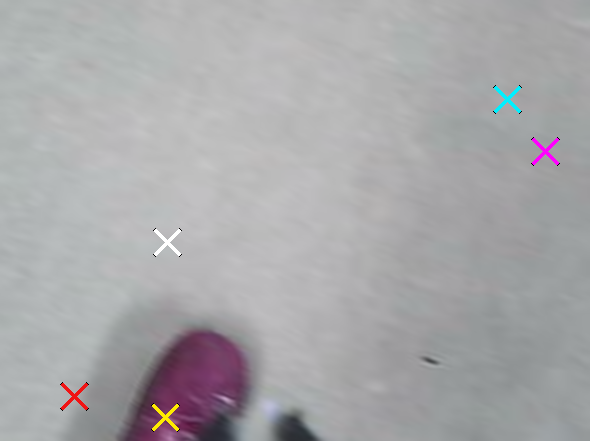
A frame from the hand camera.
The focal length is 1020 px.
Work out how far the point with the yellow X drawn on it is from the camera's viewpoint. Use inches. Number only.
16.2
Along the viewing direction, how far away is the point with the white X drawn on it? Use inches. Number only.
18.9
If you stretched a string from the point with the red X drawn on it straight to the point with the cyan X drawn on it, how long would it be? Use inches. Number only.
11.1
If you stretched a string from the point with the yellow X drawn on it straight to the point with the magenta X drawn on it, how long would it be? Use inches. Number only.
10.4
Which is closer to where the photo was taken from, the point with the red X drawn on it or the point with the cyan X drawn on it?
point with the red X drawn on it
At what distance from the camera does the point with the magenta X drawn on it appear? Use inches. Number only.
21.9
